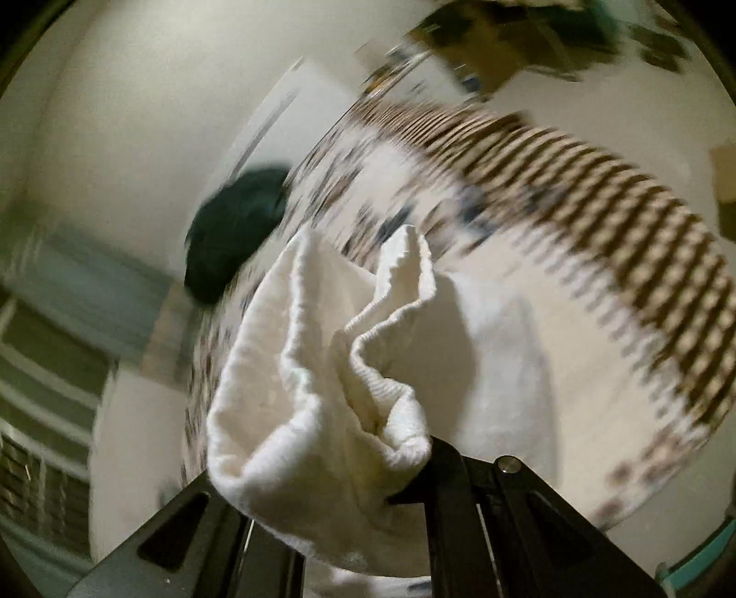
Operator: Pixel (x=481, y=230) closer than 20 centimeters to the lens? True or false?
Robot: False
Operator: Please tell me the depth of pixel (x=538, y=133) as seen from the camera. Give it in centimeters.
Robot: 36.3
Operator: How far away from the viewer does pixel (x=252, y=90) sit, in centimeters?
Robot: 151.1
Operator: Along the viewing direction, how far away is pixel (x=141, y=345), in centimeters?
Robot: 172.0
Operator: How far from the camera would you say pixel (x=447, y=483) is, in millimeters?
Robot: 66
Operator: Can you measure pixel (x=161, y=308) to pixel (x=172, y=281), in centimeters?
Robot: 32.8
